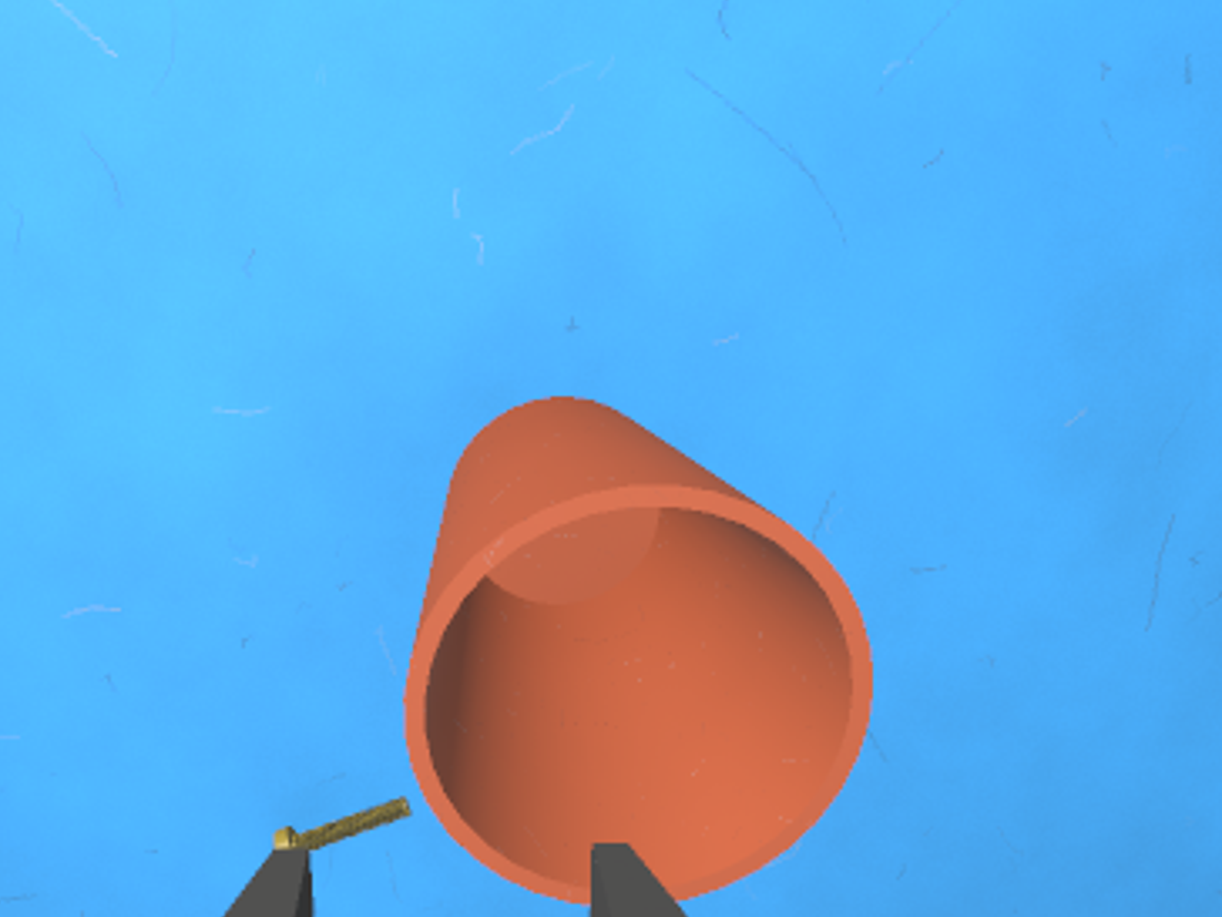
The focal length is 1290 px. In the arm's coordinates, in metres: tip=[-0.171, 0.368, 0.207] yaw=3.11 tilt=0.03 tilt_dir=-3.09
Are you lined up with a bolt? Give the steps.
Bolt: pixel (344, 827)
Where the gripper would land: (415, 430)
Gap right in the image: about -0.018 m
Gap up in the image: about -0.090 m
Image right, in the arm's axes = (cos(yaw), sin(yaw)) = (cos(3.11), sin(3.11)) = (-1.000, 0.032)
Image up, in the arm's axes = (-sin(yaw), cos(yaw)) = (-0.032, -1.000)
Move = gap right * image right + gap up * image up = -0.018 * (-1.000, 0.032) + (-0.090) * (-0.032, -1.000) = (0.021, 0.089) m
New position = tip + move = (-0.171, 0.368) + (0.021, 0.089) = (-0.150, 0.457) m
Distance to move = sqrt(0.021^2 + 0.089^2) = 0.091 m
Lined up (within 0.02 m)? 0.091 >= 0.02, so no
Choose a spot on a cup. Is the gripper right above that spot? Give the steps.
Cup: pixel (626, 660)
Where the gripper would land: (415, 430)
Gap right in the image: about 0.039 m
Gap up in the image: about -0.039 m
Image right, in the arm's axes = (cos(yaw), sin(yaw)) = (cos(3.11), sin(3.11)) = (-1.000, 0.032)
Image up, in the arm's axes = (-sin(yaw), cos(yaw)) = (-0.032, -1.000)
Move = gap right * image right + gap up * image up = 0.039 * (-1.000, 0.032) + (-0.039) * (-0.032, -1.000) = (-0.038, 0.040) m
New position = tip + move = (-0.171, 0.368) + (-0.038, 0.040) = (-0.209, 0.408) m
Distance to move = sqrt((-0.038)^2 + 0.040^2) = 0.055 m
Lined up (within 0.02 m)? 0.055 >= 0.02, so no
